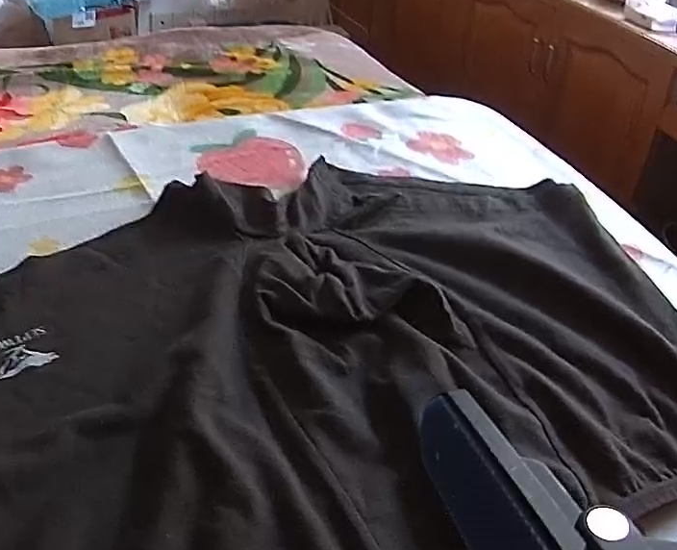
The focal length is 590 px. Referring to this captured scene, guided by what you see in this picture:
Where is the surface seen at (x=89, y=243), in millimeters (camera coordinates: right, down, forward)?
(-137, -17, 310)

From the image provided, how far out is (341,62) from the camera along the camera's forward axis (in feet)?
4.430

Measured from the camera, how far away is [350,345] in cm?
27.7

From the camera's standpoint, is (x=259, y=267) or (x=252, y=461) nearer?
(x=252, y=461)

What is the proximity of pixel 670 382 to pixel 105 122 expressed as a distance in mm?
974

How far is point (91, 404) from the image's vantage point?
22.9 centimetres

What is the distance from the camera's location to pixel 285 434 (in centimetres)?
23.3

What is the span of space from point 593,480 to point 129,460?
0.198 m

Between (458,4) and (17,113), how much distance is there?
4.147ft

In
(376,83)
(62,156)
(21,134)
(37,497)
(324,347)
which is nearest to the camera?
(37,497)

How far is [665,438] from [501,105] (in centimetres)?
148.0

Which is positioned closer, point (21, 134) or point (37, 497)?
point (37, 497)

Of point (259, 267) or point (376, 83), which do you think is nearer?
point (259, 267)

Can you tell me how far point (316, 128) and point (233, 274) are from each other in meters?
0.203

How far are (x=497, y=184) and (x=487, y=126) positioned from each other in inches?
4.02

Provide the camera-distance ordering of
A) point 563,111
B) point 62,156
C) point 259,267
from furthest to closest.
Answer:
1. point 563,111
2. point 62,156
3. point 259,267

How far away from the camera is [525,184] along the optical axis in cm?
44.2

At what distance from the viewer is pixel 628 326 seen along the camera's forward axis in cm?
31.6

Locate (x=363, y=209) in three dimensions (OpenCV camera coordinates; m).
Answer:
(0.015, -0.040, 0.365)

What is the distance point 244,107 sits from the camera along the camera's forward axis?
3.583 ft

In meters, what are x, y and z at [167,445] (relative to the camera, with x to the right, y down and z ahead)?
(-0.062, 0.066, 0.215)

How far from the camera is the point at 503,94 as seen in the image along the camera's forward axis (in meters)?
1.587

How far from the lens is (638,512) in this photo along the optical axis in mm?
224
